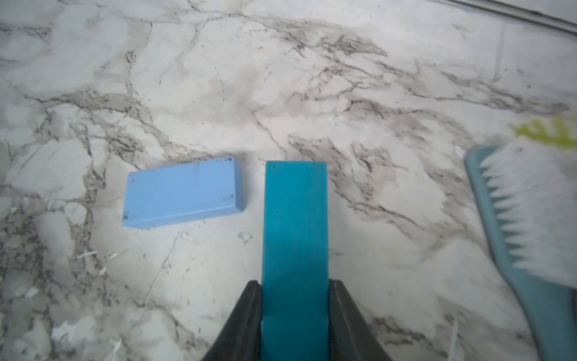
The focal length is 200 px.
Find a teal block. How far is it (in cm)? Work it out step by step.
Position in the image: (295, 251)
Edges: (263, 261), (328, 261)
Size in the image = 328 - 263 = 65 px
Real size: about 2.7 cm
Distance from the camera = focal length * real size / size in the image = 200 * 2.7 / 65 = 8.3 cm
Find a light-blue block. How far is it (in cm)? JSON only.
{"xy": [195, 191], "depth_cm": 10.6}
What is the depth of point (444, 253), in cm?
10.6
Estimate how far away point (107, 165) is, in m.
0.13
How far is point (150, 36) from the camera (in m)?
0.17
